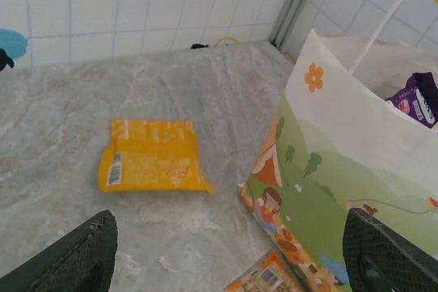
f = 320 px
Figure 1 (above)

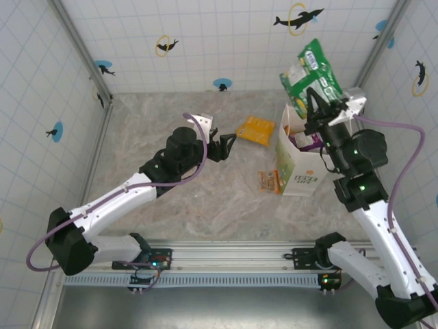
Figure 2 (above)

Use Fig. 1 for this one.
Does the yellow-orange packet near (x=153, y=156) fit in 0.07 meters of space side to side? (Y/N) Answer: N
